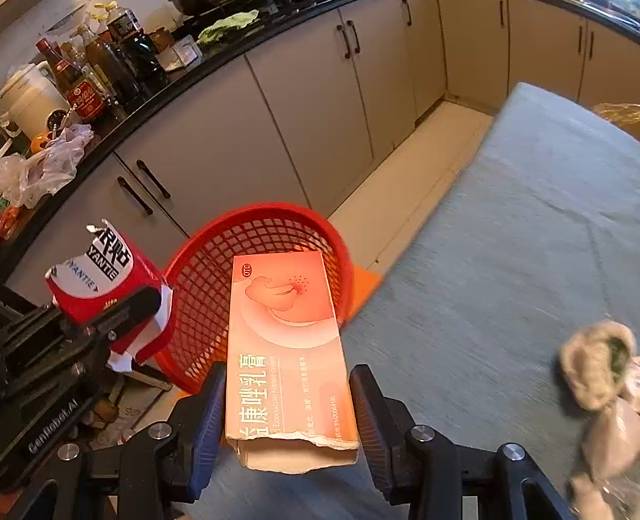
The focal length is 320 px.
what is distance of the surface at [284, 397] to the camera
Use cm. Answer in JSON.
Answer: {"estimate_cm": 10.8}
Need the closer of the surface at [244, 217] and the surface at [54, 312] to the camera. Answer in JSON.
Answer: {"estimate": "surface at [54, 312]"}
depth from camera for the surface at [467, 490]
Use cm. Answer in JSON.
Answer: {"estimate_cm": 6.2}
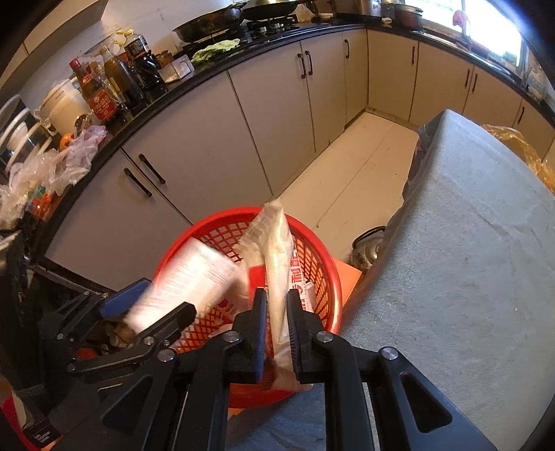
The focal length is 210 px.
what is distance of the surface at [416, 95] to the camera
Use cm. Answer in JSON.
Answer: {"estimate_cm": 94.2}
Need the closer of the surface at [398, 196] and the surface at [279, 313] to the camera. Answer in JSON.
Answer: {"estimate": "surface at [279, 313]"}
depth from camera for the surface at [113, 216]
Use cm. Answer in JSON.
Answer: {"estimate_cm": 49.1}
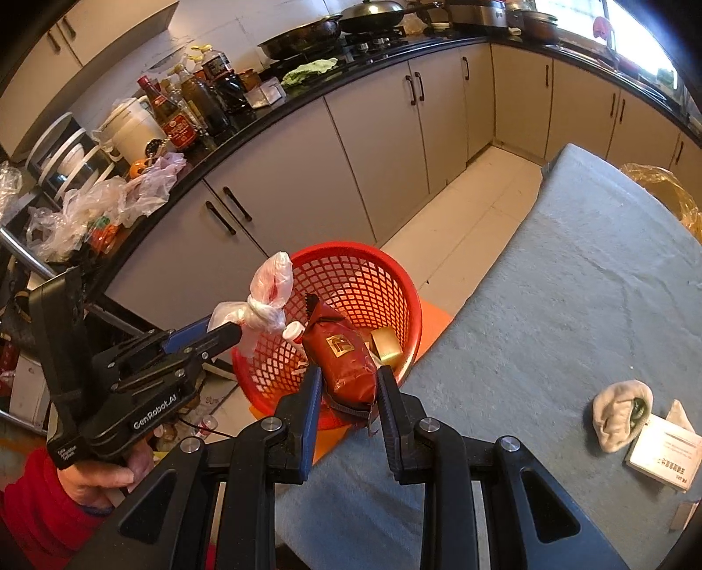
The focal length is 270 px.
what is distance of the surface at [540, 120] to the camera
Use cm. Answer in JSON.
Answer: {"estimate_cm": 92.1}
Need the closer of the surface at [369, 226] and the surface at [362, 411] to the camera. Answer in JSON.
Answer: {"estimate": "surface at [362, 411]"}
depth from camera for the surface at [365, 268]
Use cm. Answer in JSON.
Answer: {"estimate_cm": 31.5}
